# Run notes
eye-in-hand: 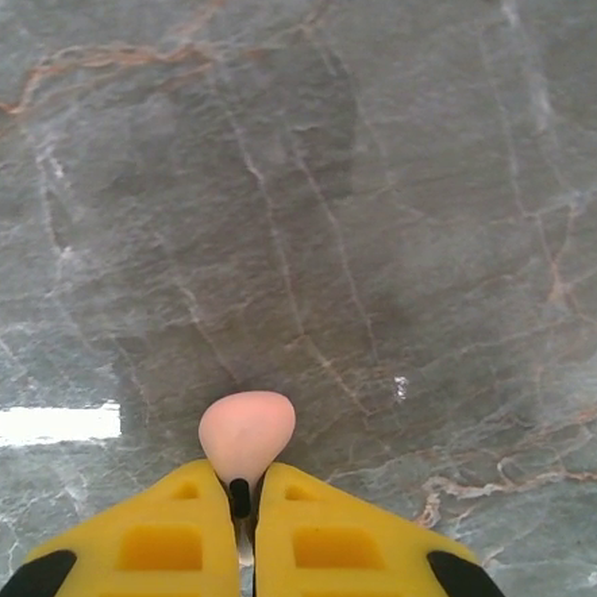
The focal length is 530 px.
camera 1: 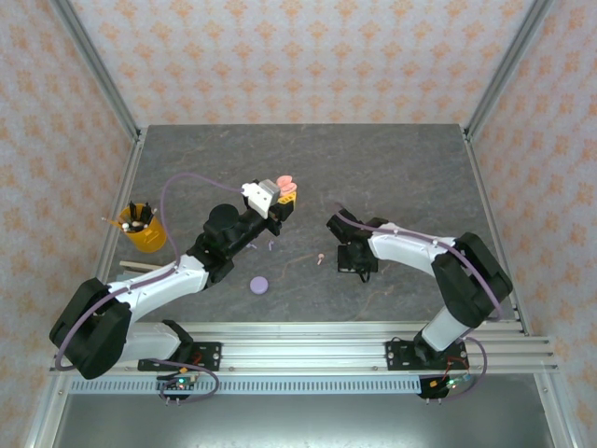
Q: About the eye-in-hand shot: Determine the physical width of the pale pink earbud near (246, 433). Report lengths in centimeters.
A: ~1.4 centimetres
